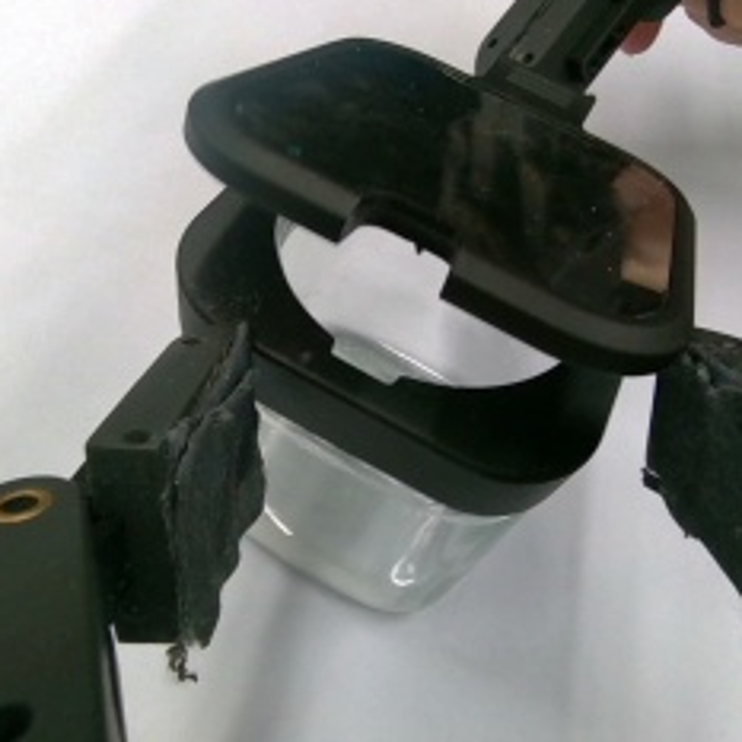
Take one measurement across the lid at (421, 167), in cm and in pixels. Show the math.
Physical span ~ 7.3 cm
Edges: (241, 74), (688, 305)
Span in the image = sqrt((688 - 241)**2 + (305 - 74)**2) = 503 px
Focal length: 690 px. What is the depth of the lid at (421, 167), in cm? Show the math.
Depth = focal length * physical span / span in the image = 690 * 7.3 / 503 = 10.0 cm
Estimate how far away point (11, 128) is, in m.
0.228
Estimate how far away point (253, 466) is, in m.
0.095
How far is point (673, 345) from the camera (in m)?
0.090
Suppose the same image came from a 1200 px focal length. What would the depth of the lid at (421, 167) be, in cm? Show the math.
Depth = focal length * physical span / span in the image = 1200 * 7.3 / 503 = 17.4 cm
